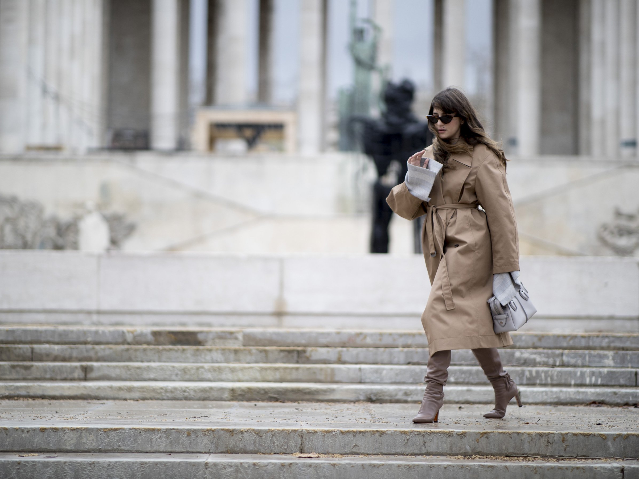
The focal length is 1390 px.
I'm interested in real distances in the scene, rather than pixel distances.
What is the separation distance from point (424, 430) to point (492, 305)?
0.83 m

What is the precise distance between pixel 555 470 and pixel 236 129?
47999mm

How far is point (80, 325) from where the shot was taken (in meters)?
14.6

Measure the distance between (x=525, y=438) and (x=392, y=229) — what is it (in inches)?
1086

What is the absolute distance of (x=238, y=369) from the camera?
11481 mm

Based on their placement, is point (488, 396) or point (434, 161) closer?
point (434, 161)

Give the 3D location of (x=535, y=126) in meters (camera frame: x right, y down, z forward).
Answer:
(9.52, -5.01, 61.61)

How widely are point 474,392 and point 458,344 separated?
2802 millimetres

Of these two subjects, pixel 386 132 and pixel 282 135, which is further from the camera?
pixel 282 135

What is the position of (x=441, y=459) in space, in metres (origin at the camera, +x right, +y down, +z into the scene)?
(0.68, 1.23, 7.78)

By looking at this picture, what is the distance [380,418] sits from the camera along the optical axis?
9.08 meters

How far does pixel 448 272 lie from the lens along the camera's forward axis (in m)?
8.32

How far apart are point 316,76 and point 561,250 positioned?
22.9 m

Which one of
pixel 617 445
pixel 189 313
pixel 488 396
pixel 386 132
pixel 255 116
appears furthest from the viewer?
pixel 255 116

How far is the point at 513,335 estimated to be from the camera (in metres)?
12.7

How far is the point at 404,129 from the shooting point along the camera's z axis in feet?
67.2

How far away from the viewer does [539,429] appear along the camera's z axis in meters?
8.26

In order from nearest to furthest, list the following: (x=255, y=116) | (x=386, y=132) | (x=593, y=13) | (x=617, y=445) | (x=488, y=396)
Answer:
(x=617, y=445) < (x=488, y=396) < (x=386, y=132) < (x=255, y=116) < (x=593, y=13)

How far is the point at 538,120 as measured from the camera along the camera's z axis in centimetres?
6273

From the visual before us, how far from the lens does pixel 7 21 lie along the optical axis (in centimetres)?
5210

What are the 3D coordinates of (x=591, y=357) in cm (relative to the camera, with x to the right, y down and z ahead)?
(233, 102, 1197)

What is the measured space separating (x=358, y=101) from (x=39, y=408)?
37.4 m

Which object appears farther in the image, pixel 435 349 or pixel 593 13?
pixel 593 13
